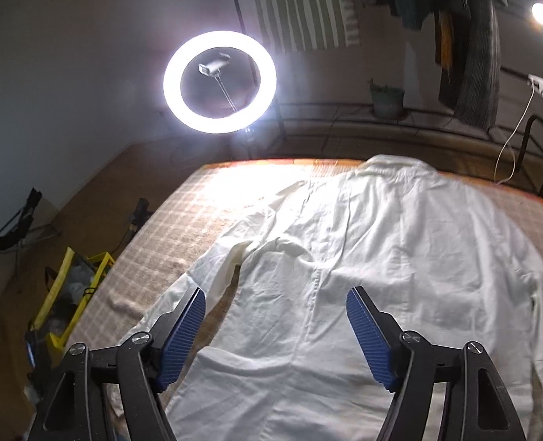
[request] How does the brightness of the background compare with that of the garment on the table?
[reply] The background is considerably darker than the garment on the table.
[request] Need depth of the checked beige table cover at (x=203, y=210) from the camera. (in millimetres) A rough figure will do. Tell me briefly.
[reply] Around 487 mm.
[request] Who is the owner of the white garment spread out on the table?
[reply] The photo cannot show this.
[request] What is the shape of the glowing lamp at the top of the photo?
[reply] The glowing lamp is shaped like a ring with an open centre.
